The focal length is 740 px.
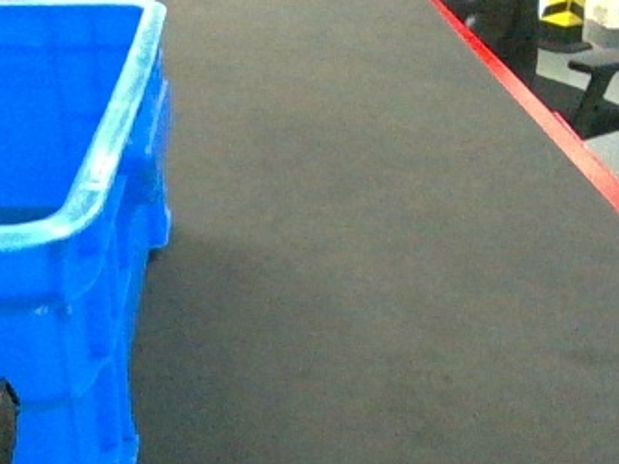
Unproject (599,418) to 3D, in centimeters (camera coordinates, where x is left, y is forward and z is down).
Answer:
(-16.1, 42.6, 10.5)

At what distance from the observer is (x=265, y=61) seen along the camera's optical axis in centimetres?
102.6

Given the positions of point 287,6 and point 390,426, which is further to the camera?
point 287,6

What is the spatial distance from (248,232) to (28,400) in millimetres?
335

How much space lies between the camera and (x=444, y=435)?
1.321 feet

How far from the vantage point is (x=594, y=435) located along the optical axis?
413 millimetres

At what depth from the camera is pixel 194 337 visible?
46.3 centimetres

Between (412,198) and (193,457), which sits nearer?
(193,457)

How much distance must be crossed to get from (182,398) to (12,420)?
0.32m

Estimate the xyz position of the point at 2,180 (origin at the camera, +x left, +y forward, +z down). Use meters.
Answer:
(0.240, 0.558, -0.041)

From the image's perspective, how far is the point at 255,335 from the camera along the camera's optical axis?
0.47m

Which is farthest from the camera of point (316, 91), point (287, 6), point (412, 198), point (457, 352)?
point (287, 6)

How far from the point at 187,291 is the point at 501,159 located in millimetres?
394

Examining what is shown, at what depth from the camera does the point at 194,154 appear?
2.401ft

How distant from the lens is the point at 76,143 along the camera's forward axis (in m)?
0.55

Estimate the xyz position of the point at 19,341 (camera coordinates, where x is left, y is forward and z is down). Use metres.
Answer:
(0.105, 0.255, 0.039)

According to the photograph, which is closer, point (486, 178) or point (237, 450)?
point (237, 450)

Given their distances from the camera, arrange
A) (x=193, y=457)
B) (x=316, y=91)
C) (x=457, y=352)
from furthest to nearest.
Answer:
(x=316, y=91)
(x=457, y=352)
(x=193, y=457)

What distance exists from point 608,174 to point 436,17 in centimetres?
64.7

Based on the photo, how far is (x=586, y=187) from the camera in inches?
28.12

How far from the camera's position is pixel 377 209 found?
0.65m

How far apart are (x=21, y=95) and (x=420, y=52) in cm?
70.4

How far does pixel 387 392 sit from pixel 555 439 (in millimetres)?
92
